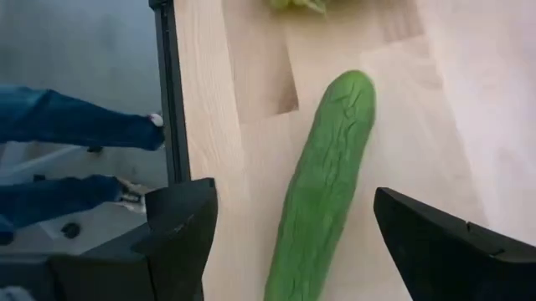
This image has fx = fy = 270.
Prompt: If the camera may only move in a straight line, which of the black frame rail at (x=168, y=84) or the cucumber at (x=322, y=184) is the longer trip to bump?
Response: the black frame rail

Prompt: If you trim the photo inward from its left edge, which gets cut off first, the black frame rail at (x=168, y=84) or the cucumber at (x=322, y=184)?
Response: the black frame rail

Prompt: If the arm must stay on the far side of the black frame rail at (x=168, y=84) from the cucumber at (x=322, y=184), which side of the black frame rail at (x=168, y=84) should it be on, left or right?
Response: left

